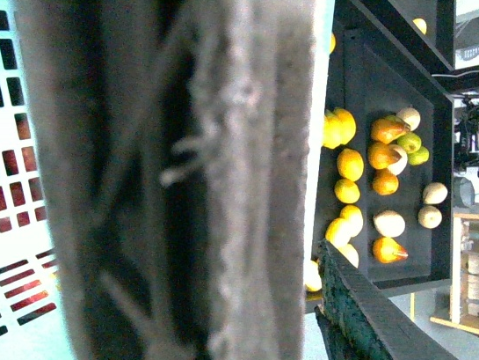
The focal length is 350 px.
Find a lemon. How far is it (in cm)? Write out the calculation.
Location: (347, 192)
Endpoints: (337, 181), (356, 201)
Apparent size = √((356 - 337)² + (201 - 181)²) = 28 px
Actual size ≈ 6.8 cm
Distance from the camera = focal length × actual size / apparent size = 350 × 6.8 / 28 = 85.0 cm
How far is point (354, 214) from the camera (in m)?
0.867
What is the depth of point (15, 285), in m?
0.267
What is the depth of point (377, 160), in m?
0.943
